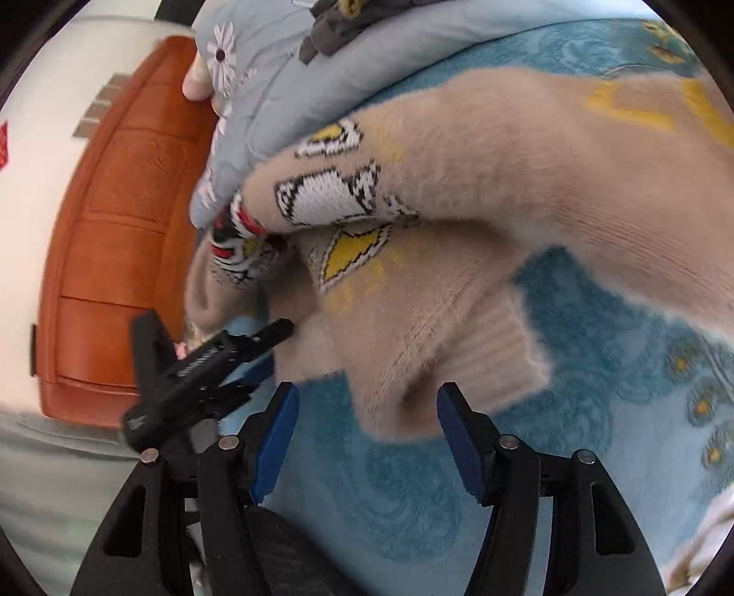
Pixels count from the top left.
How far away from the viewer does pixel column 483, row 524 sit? It's 5 inches away.
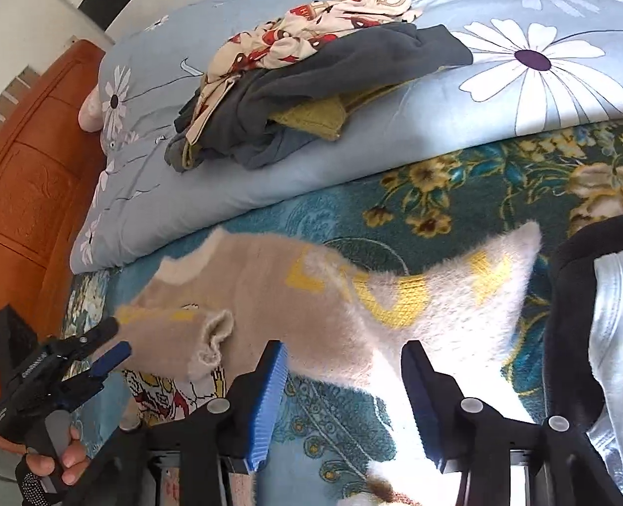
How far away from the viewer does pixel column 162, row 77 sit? It's 28 inches away.
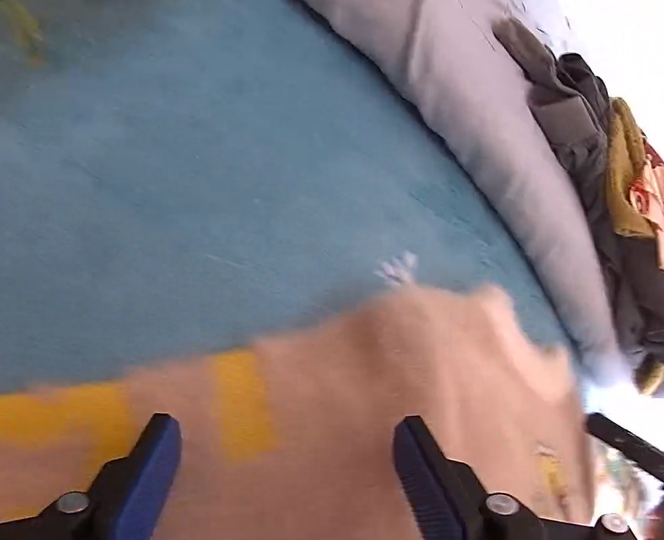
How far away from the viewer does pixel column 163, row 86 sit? It's 6 inches away.
